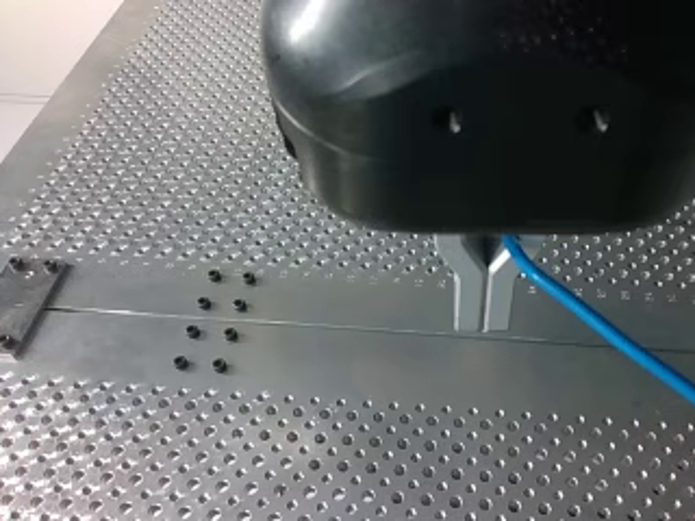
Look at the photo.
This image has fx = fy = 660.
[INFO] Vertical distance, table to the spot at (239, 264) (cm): 0
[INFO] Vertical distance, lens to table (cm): 44
